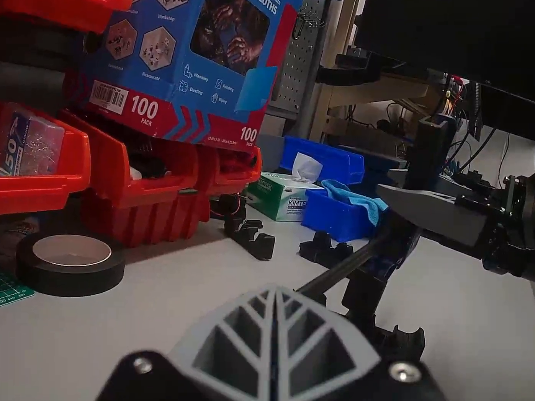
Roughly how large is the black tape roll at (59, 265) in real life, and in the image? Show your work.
True size ≈ 10.2 cm
Edges: (16, 264), (124, 266)
Size in pixels = sqrt((124 - 16)^2 + (266 - 264)^2) = 108 px
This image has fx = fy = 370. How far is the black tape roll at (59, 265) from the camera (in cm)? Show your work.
Distance = focal length * true size / size in pixels = 370 * 10.2 / 108 = 34.9 cm
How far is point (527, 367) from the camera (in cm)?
39.6
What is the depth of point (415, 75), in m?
1.047
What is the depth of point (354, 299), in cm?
31.8
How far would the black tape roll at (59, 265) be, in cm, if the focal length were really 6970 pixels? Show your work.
Distance = focal length * true size / size in pixels = 6970 * 10.2 / 108 = 658.3 cm
